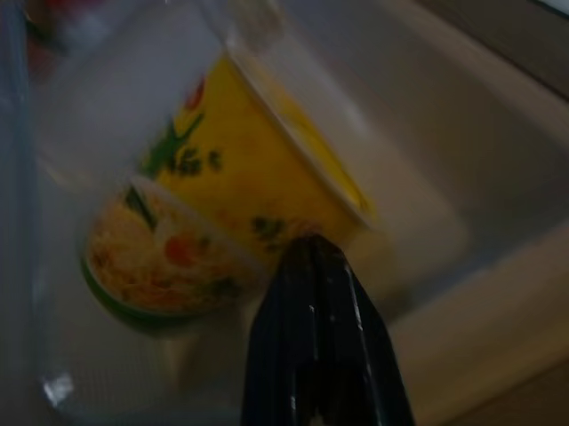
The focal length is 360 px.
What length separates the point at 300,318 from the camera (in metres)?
0.070

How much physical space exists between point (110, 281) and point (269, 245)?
48 millimetres

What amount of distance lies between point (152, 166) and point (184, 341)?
6.2cm

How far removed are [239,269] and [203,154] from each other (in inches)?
1.26

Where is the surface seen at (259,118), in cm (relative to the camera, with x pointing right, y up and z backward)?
(-0.7, 2.4, -9.1)

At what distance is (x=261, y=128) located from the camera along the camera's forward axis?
0.092m

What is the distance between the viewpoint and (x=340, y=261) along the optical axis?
8.3cm

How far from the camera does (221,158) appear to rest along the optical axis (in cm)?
9.6

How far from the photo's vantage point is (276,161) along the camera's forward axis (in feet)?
0.316

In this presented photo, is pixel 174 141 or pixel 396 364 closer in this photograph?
pixel 396 364

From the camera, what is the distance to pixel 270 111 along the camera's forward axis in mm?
91

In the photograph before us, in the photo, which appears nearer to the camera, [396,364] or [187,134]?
[396,364]

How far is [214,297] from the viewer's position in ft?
0.328

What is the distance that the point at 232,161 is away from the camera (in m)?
0.097

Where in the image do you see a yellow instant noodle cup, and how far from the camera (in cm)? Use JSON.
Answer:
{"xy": [222, 203], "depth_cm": 10.6}

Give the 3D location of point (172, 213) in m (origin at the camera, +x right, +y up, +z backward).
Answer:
(-0.031, 0.000, -0.097)
